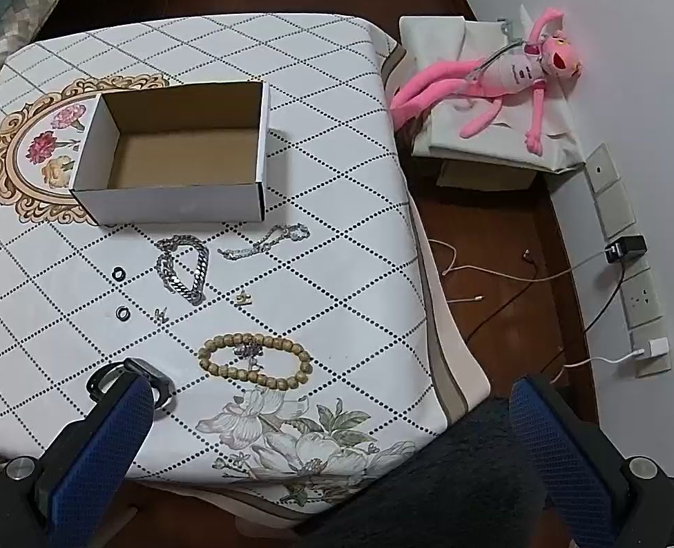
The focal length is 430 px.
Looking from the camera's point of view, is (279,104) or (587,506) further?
(279,104)

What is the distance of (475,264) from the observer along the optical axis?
912 millimetres

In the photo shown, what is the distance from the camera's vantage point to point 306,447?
0.34 m

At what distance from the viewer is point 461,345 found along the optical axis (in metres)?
0.43

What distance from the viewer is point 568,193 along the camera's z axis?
2.721 ft

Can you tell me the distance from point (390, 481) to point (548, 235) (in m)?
0.77

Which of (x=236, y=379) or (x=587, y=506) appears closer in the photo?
(x=587, y=506)

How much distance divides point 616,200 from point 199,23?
2.554 ft

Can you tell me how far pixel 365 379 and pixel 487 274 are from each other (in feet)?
2.06

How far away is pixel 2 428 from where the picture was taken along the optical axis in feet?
1.01

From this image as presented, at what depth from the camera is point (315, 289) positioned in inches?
15.52

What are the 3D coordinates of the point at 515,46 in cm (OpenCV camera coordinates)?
(39.4, -49.2, 77.7)

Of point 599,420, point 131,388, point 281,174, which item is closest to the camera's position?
point 131,388

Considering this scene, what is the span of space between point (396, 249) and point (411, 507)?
9.43 inches

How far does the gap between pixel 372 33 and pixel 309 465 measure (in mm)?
552

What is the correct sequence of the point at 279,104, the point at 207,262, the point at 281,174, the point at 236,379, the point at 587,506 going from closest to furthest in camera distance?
the point at 587,506 → the point at 236,379 → the point at 207,262 → the point at 281,174 → the point at 279,104

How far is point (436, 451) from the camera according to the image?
0.35m

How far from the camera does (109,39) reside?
1.583ft

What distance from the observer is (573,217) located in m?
0.82

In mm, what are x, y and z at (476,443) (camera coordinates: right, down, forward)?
(123, 150, 341)

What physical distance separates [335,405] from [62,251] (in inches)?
12.40

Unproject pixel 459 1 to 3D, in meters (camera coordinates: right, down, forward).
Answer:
(0.424, -0.924, 1.194)

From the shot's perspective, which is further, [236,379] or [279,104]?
[279,104]
